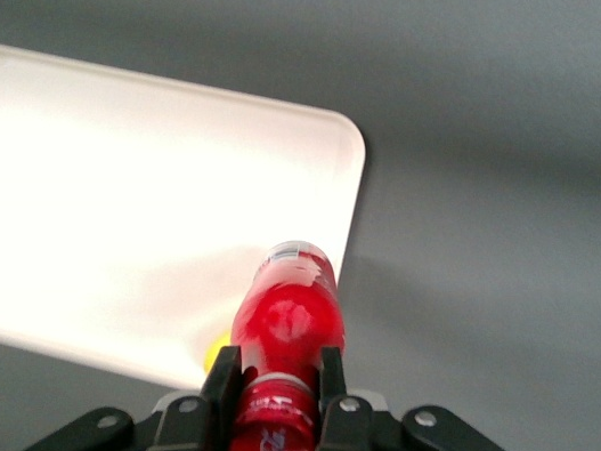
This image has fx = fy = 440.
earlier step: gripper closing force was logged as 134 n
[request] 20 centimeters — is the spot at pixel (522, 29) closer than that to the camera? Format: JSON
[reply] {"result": false}
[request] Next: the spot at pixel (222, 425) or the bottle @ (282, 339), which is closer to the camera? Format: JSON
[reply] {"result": "spot at pixel (222, 425)"}
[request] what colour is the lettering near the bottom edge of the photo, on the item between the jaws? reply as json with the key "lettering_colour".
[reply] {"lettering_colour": "white"}
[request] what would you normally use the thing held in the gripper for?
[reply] it's normally used for holding a drink or some other liquid.
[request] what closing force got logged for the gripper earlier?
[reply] 134 n
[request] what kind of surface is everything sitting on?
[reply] it's all on a plain, smooth grey surface.
